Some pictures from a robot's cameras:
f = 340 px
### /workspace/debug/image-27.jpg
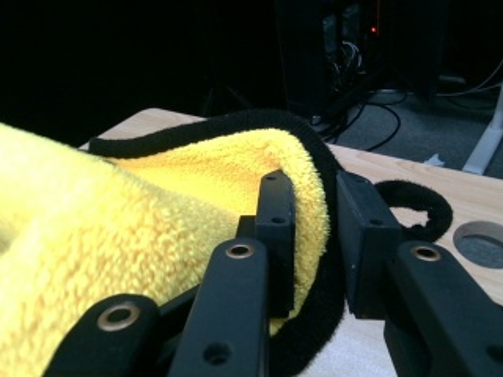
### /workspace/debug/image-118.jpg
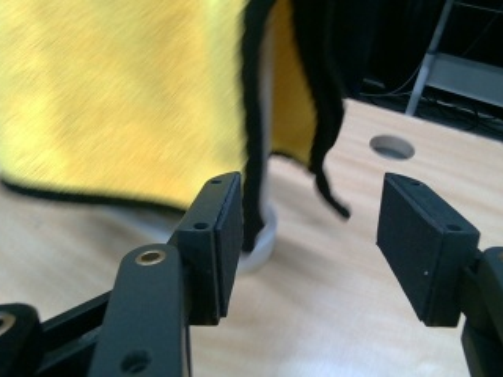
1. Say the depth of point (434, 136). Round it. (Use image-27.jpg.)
54 inches.
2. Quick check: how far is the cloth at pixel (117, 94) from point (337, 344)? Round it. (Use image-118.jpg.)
7 inches.
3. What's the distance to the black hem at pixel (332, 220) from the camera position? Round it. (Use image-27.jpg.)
4 inches.
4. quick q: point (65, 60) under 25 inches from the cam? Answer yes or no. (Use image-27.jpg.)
No.
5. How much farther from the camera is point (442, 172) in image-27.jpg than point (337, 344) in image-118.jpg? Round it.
5 inches.
